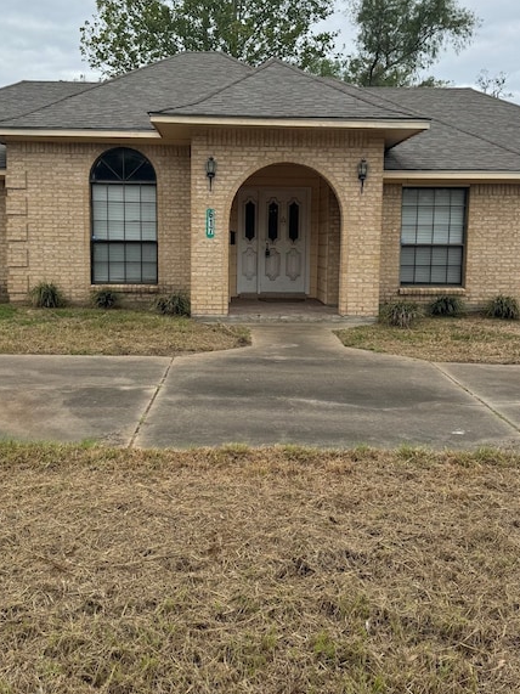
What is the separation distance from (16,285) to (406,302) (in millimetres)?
7729

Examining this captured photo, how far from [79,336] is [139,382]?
2.90 metres

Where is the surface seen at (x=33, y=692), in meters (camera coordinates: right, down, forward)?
(-0.81, 1.22, 2.31)

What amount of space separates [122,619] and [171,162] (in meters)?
10.4

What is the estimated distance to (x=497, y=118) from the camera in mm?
15106

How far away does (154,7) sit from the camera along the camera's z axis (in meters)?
25.7

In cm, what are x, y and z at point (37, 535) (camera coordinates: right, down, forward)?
(-118, 99, 337)

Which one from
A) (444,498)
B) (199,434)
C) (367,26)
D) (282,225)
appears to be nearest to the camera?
(444,498)

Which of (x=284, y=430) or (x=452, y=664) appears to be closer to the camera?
(x=452, y=664)

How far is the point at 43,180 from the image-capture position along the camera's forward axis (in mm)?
11621

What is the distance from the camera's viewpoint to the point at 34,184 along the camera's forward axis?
1162 centimetres

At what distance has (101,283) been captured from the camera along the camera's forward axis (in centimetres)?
1231

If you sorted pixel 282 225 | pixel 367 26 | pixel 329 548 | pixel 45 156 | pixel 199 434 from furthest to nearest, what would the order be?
pixel 367 26 > pixel 282 225 > pixel 45 156 > pixel 199 434 > pixel 329 548

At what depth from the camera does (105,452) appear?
4.55 metres

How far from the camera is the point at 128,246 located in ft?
40.1

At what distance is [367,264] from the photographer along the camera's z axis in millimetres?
11132

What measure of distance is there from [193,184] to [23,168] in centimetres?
351

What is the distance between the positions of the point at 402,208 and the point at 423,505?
9614mm

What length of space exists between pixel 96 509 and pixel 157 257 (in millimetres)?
9127

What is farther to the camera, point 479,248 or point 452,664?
point 479,248

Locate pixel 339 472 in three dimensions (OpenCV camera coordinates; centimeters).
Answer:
(54, 84, 433)

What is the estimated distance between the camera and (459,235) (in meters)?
12.6

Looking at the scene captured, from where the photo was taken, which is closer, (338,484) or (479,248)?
(338,484)
